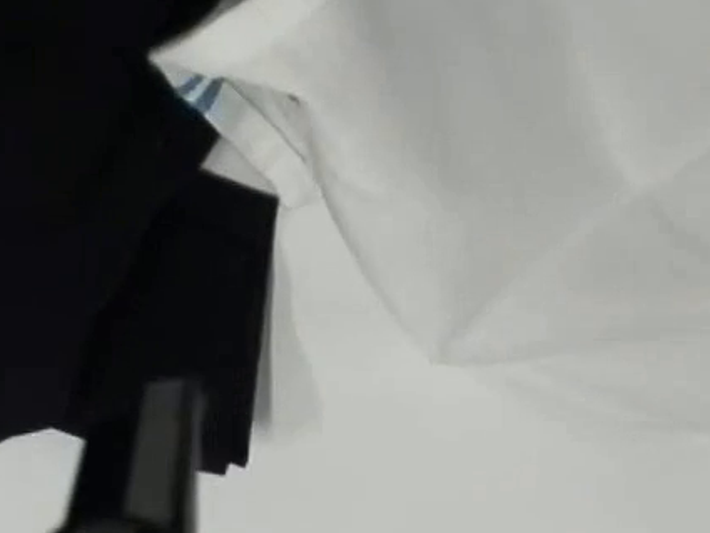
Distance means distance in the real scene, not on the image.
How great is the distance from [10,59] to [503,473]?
25.9 cm

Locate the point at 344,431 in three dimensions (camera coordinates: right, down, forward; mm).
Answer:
(-4, 65, 481)

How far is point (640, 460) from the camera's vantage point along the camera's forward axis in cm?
49.3

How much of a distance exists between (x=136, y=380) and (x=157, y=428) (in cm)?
28.1

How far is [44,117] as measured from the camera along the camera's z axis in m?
0.355

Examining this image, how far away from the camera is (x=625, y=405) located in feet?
1.580

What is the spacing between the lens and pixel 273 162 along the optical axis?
42.4 centimetres

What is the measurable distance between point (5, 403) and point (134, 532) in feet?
1.003

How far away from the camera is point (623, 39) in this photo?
1.371ft

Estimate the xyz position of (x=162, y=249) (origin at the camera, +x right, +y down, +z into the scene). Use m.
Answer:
(-0.066, -0.006, 0.414)

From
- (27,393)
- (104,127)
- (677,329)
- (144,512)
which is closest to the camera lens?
(144,512)

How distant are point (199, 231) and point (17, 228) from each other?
0.242ft

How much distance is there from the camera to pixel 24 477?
19.03 inches

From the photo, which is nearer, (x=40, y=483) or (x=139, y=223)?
(x=139, y=223)

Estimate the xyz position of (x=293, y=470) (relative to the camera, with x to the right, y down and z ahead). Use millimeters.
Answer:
(-25, 82, 488)

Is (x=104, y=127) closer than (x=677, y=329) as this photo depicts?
Yes

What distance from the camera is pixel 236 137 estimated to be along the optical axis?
0.415 metres

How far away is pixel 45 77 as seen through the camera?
0.350 metres

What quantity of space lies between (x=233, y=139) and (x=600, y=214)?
13.4 centimetres

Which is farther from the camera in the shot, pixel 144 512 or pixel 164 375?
pixel 164 375

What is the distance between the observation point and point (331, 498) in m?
0.495

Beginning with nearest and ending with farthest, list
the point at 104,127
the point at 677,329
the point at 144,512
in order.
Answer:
the point at 144,512 < the point at 104,127 < the point at 677,329

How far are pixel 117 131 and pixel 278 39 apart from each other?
61mm
